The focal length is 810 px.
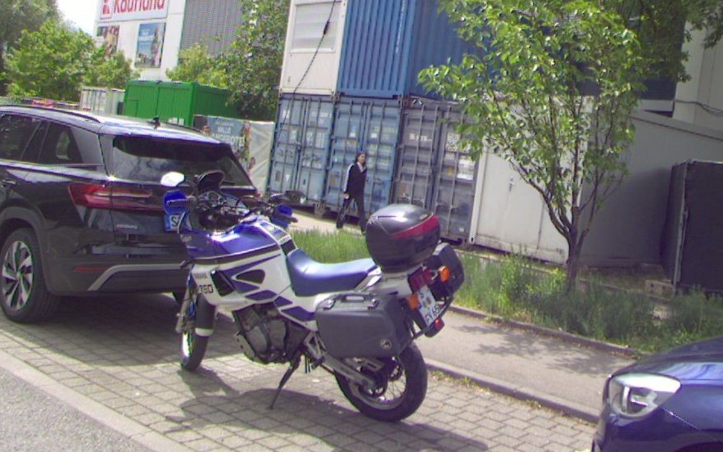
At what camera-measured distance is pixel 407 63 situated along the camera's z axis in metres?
17.0

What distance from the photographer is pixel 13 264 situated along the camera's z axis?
258 inches

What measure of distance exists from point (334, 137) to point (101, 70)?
22.3 m

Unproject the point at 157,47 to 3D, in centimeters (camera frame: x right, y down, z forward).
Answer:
(-1184, -1009, 4819)

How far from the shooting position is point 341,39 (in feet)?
61.9

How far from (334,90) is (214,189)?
45.8ft

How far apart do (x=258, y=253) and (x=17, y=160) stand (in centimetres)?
303

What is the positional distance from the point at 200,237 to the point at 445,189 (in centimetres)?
1120

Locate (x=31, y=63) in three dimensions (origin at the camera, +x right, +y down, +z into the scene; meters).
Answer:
(-17.77, -8.54, 45.18)

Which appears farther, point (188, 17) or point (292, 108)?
point (188, 17)

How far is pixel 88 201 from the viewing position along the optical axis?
19.9 feet

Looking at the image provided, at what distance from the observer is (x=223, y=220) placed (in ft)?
17.1

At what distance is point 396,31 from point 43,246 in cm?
1229

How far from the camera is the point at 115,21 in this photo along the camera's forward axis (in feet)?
175

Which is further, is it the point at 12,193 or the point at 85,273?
the point at 12,193

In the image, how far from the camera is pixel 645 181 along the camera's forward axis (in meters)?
14.5

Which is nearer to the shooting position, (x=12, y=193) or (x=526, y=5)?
(x=12, y=193)

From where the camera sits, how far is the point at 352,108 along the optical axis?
1844 centimetres

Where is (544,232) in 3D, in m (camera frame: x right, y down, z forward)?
(3.21, 0.11, 13.95)

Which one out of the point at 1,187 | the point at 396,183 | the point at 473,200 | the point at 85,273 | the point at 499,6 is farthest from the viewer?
the point at 396,183

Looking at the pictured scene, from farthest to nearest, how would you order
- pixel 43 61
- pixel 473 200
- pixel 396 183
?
pixel 43 61
pixel 396 183
pixel 473 200

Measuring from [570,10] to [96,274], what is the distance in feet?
15.1

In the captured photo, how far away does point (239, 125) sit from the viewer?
22.3 metres
